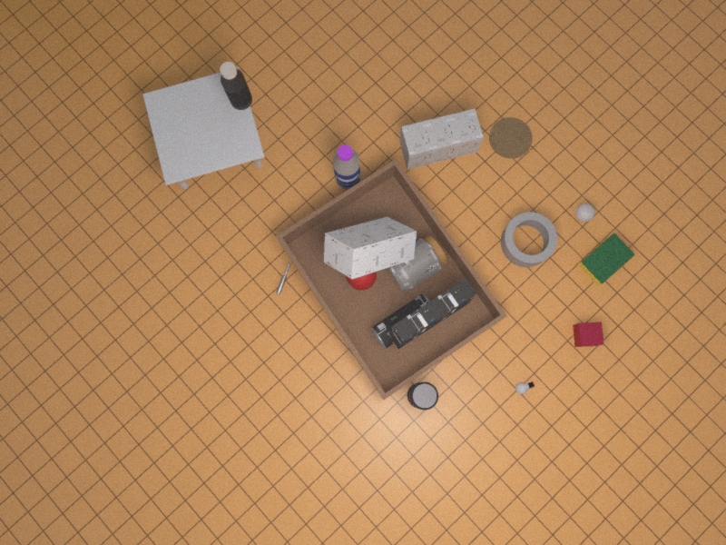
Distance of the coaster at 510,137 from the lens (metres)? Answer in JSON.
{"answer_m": 1.49}
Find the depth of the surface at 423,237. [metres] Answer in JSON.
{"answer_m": 1.45}
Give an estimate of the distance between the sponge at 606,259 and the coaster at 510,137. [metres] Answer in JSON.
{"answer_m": 0.34}
